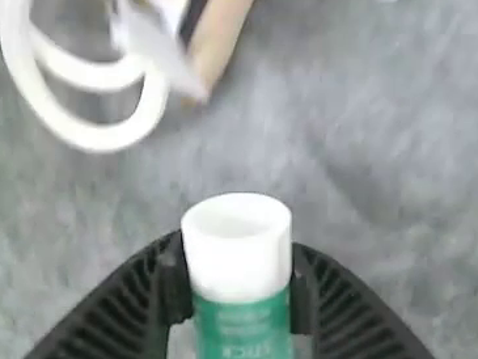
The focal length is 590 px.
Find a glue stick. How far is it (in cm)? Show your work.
Location: (240, 349)
Edges: (197, 335), (290, 332)
Span in the image = sqrt((290 - 197)^2 + (335 - 332)^2) = 93 px
Physical span: about 1.9 cm
Distance from the camera = focal length * physical span / span in the image = 590 * 1.9 / 93 = 12.1 cm
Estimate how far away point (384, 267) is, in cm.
16.3
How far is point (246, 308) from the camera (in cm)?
11.6
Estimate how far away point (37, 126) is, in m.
0.156
